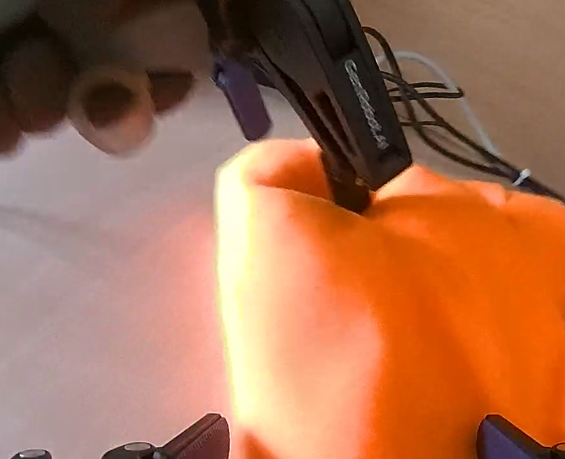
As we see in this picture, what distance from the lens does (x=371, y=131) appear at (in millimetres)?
148

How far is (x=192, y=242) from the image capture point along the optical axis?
0.260 meters

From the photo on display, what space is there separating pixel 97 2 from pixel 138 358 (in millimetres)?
140

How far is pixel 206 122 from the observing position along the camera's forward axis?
36.8 centimetres

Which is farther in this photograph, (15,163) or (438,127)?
(438,127)

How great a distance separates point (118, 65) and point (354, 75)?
0.233 ft

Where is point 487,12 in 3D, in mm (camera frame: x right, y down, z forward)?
(175, -207, 385)

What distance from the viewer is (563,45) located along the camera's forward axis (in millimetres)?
358

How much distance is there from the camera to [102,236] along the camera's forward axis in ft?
0.815

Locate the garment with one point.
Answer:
(410, 338)

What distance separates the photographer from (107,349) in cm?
19.4

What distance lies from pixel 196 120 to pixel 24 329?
0.726 feet

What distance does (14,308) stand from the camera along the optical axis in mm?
200

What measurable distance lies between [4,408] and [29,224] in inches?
4.50

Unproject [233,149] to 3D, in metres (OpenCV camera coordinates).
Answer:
(-0.036, -0.058, 0.346)

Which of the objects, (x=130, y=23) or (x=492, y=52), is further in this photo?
(x=492, y=52)

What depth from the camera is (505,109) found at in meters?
0.414

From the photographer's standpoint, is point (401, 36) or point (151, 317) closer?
point (151, 317)
